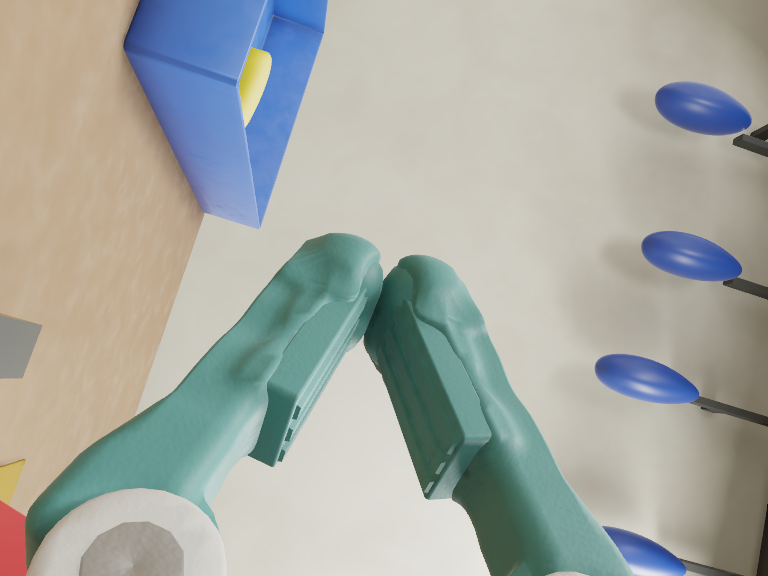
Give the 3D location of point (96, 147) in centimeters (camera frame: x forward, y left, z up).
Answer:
(69.7, 32.0, 15.7)

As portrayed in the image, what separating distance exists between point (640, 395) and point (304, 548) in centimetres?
129.7

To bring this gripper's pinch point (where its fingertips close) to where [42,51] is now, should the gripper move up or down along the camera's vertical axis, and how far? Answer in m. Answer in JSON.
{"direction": "up", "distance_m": 0.199}

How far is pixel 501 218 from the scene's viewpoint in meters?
2.489

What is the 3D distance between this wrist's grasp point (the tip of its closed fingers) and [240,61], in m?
0.645

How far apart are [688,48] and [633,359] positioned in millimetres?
1481

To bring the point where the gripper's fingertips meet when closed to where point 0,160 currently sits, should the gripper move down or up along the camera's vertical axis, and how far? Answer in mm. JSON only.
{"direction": "up", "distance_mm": 104}

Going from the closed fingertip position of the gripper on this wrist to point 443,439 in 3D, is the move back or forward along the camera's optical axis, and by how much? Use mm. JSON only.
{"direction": "back", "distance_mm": 31}

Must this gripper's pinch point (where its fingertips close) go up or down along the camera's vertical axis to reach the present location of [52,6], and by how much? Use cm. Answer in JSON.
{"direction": "up", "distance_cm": 23.4}

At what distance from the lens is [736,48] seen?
9.117ft

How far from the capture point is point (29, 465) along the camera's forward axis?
790mm

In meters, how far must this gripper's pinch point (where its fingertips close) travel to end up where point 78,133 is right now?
0.625

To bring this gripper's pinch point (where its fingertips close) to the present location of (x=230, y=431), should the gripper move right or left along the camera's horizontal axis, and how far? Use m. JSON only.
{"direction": "left", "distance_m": 0.017}

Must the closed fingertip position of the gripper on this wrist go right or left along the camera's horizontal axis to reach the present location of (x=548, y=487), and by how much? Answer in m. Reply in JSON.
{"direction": "right", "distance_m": 0.025}

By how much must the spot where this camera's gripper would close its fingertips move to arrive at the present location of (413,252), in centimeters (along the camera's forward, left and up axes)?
(228.9, -11.6, 13.7)

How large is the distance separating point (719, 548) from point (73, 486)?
114.36 inches

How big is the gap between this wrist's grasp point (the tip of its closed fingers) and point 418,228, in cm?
232.1

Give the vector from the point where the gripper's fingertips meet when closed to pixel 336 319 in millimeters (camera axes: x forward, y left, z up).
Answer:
(-24, 6, -5)

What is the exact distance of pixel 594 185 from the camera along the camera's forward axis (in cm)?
257.4

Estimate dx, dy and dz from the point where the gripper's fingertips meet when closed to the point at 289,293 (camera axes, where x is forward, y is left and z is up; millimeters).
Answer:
(-22, 13, -1)
